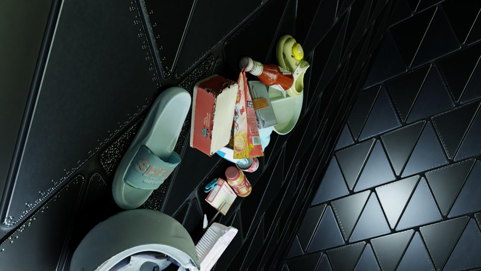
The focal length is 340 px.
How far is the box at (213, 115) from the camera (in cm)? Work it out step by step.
Opposite edges: (218, 75), (205, 154)
Actual size across the line of sight: about 17.9 cm
Size in pixels = sqrt((218 - 205)^2 + (154 - 75)^2) = 80 px
Depth = focal length * actual size / size in pixels = 340 * 17.9 / 80 = 76.1 cm
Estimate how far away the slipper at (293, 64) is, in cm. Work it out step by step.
Opposite edges: (284, 35), (301, 94)
Actual size across the line of sight: about 18.0 cm
Size in pixels = sqrt((301 - 284)^2 + (94 - 35)^2) = 61 px
Depth = focal length * actual size / size in pixels = 340 * 18.0 / 61 = 100.3 cm
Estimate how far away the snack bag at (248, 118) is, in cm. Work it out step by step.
Opposite edges: (241, 70), (258, 156)
Actual size across the line of sight: about 20.8 cm
Size in pixels = sqrt((258 - 241)^2 + (156 - 70)^2) = 88 px
Depth = focal length * actual size / size in pixels = 340 * 20.8 / 88 = 80.4 cm
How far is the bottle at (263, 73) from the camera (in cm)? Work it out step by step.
Opposite edges: (239, 63), (293, 83)
Actual size across the line of sight: about 15.1 cm
Size in pixels = sqrt((293 - 239)^2 + (83 - 63)^2) = 58 px
Depth = focal length * actual size / size in pixels = 340 * 15.1 / 58 = 88.5 cm
